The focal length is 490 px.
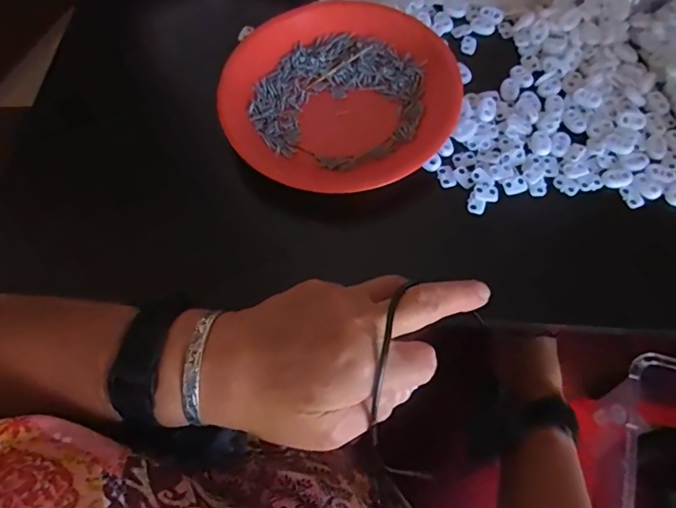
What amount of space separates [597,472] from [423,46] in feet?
1.579

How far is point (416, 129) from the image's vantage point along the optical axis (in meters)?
0.398

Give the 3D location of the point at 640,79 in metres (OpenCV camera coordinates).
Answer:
(0.253, -0.145, 0.400)

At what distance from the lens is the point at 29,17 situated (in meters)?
1.093

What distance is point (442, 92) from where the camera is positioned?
1.291ft

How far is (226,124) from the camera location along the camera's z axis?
398 millimetres

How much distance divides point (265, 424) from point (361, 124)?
0.852 ft

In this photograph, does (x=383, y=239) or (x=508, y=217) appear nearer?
(x=508, y=217)

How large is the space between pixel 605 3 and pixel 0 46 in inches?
51.29

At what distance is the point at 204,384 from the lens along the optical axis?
250mm

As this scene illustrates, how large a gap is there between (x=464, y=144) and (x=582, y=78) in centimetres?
12.5

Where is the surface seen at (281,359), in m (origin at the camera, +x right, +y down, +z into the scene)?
(-0.028, 0.052, 0.247)

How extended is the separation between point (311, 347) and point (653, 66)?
38.1cm

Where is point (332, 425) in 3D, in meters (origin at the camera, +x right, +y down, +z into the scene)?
(-0.003, 0.084, 0.245)

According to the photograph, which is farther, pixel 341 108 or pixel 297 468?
pixel 341 108

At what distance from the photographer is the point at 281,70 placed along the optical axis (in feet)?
1.412

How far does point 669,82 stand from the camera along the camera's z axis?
0.390 metres

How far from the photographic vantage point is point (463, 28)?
1.467 ft

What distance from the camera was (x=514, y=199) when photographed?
37.7 centimetres

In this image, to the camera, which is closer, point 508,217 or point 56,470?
point 56,470

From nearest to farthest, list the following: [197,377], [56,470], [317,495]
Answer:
1. [56,470]
2. [197,377]
3. [317,495]

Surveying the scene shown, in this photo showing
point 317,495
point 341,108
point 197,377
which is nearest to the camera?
point 197,377

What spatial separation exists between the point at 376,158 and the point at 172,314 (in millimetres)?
206
